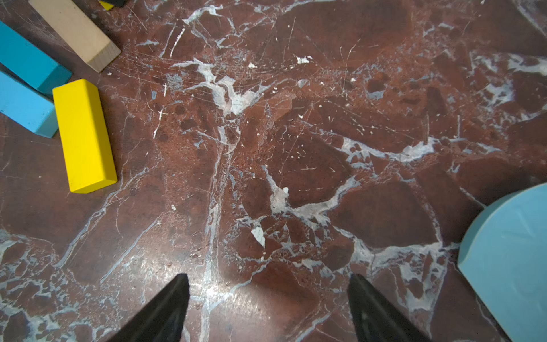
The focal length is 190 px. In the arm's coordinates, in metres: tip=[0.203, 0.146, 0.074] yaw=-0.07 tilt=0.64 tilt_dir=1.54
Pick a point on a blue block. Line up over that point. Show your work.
Blue block: pixel (40, 70)
Going straight down, the gripper lands at: (271, 250)
Offset right in the picture ≈ -0.210 m
Offset up in the picture ≈ 0.147 m
Picture right, in the arm's axes = (cos(yaw), sin(yaw)) = (cos(-0.07), sin(-0.07)) = (0.998, -0.070)
Picture up, in the arm's axes = (-sin(yaw), cos(yaw)) = (0.070, 0.998)
Move = offset right × picture right + offset up × picture up = -0.210 × (0.998, -0.070) + 0.147 × (0.070, 0.998) = (-0.199, 0.161) m
Goal = tip + move = (0.203, 0.146) + (-0.199, 0.161) = (0.004, 0.307) m
Distance to move = √((-0.199)² + 0.161²) = 0.256 m
Lined up to begin with (within 0.02 m)? 0.256 ≥ 0.02, so no
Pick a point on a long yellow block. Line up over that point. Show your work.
Long yellow block: pixel (80, 119)
Going straight down, the gripper lands at: (271, 250)
Offset right in the picture ≈ -0.166 m
Offset up in the picture ≈ 0.104 m
Picture right, in the arm's axes = (cos(yaw), sin(yaw)) = (cos(-0.07), sin(-0.07)) = (0.998, -0.070)
Picture up, in the arm's axes = (-sin(yaw), cos(yaw)) = (0.070, 0.998)
Move = offset right × picture right + offset up × picture up = -0.166 × (0.998, -0.070) + 0.104 × (0.070, 0.998) = (-0.158, 0.115) m
Goal = tip + move = (0.203, 0.146) + (-0.158, 0.115) = (0.045, 0.261) m
Distance to move = √((-0.158)² + 0.115²) = 0.195 m
Lined up to begin with (within 0.02 m)? 0.195 ≥ 0.02, so no
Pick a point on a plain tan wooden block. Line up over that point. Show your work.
Plain tan wooden block: pixel (90, 43)
Going straight down, the gripper lands at: (271, 250)
Offset right in the picture ≈ -0.168 m
Offset up in the picture ≈ 0.173 m
Picture right, in the arm's axes = (cos(yaw), sin(yaw)) = (cos(-0.07), sin(-0.07)) = (0.998, -0.070)
Picture up, in the arm's axes = (-sin(yaw), cos(yaw)) = (0.070, 0.998)
Move = offset right × picture right + offset up × picture up = -0.168 × (0.998, -0.070) + 0.173 × (0.070, 0.998) = (-0.156, 0.184) m
Goal = tip + move = (0.203, 0.146) + (-0.156, 0.184) = (0.047, 0.330) m
Distance to move = √((-0.156)² + 0.184²) = 0.241 m
Lined up to begin with (within 0.02 m)? 0.241 ≥ 0.02, so no
